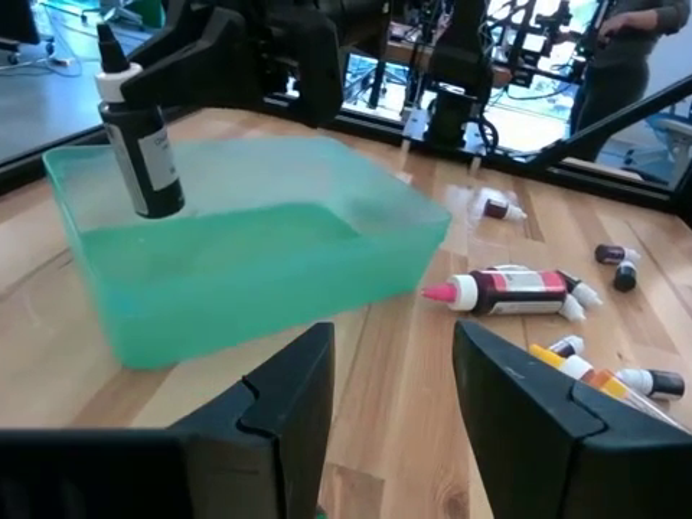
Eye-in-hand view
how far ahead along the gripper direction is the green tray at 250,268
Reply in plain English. For the fingertips to be even with the green tray at 250,268, the arm must advance 0.155 m.
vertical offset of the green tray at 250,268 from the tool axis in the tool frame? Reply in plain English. The up/down move of the end effector in its own frame that lines it up with the green tray at 250,268 is 0.039 m down.
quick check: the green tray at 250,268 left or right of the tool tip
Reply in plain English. To center on the green tray at 250,268, the arm must translate left.
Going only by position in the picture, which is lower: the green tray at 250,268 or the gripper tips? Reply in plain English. In the picture, the gripper tips appear lower than the green tray at 250,268.
